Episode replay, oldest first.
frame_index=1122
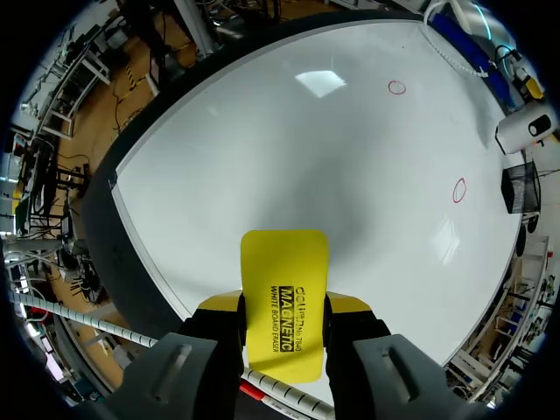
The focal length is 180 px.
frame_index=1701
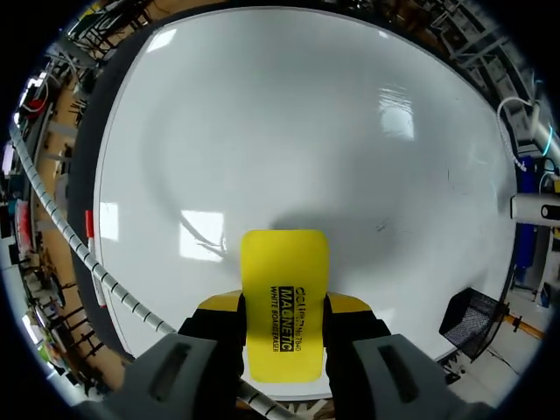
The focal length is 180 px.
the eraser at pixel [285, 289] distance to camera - 94 mm
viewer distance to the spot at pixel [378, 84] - 151 mm
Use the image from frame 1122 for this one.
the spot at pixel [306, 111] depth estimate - 167 mm
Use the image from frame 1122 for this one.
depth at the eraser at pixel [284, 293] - 90 mm
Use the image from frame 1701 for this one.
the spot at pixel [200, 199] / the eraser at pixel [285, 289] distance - 108 mm
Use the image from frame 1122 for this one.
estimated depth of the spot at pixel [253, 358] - 85 mm
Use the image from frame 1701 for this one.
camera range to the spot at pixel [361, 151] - 154 mm
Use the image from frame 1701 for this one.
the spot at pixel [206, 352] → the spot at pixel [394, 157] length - 205 mm
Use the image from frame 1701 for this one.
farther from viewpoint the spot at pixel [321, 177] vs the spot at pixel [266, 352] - the spot at pixel [321, 177]
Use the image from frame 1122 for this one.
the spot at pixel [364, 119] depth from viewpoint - 166 mm
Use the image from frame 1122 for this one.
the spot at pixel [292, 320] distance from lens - 87 mm
